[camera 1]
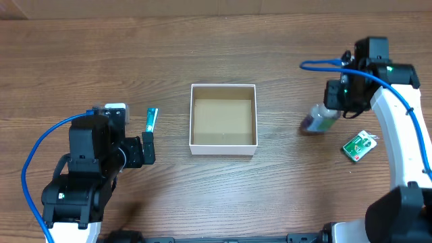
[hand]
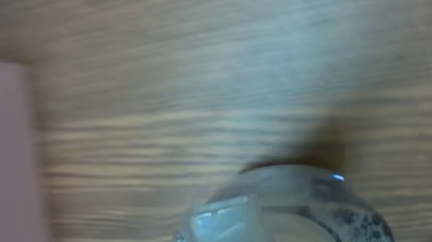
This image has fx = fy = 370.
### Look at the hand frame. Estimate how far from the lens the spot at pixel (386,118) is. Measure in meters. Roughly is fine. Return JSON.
{"answer_m": 0.23}

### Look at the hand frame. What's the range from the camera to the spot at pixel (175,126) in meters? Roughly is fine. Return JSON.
{"answer_m": 0.27}

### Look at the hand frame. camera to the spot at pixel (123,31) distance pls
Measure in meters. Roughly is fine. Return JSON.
{"answer_m": 0.27}

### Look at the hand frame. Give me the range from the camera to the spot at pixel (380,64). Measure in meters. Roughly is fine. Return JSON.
{"answer_m": 0.23}

